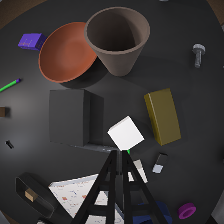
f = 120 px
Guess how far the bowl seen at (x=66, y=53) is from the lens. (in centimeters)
approximately 20.3 cm

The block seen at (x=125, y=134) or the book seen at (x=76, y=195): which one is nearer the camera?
the block

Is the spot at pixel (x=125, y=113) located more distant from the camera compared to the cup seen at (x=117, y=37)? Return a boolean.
true

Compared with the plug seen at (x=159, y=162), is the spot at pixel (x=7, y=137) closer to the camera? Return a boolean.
false

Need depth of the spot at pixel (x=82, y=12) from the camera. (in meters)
approximately 0.201 m

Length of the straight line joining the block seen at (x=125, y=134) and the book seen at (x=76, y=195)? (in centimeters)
approximately 18.2 cm

